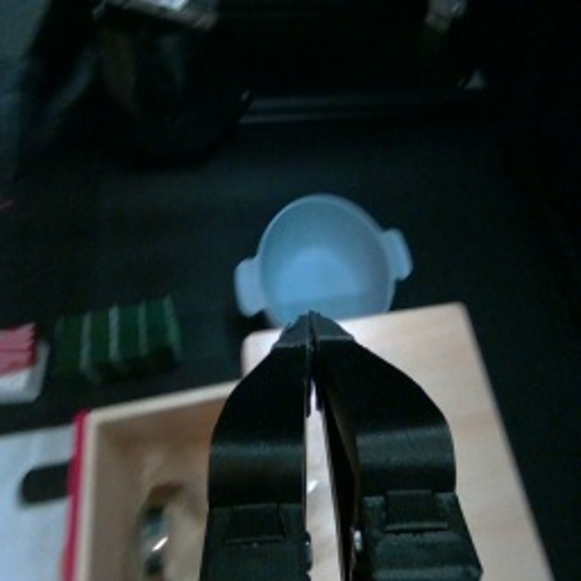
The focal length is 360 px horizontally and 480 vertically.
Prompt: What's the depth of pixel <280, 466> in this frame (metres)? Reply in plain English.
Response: The depth is 0.070 metres.

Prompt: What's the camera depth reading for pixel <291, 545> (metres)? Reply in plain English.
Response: Around 0.063 metres.

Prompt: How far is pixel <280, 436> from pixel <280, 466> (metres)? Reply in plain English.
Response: Somewhere around 0.004 metres.

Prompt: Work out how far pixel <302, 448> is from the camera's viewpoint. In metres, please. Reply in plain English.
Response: Estimated at 0.070 metres.

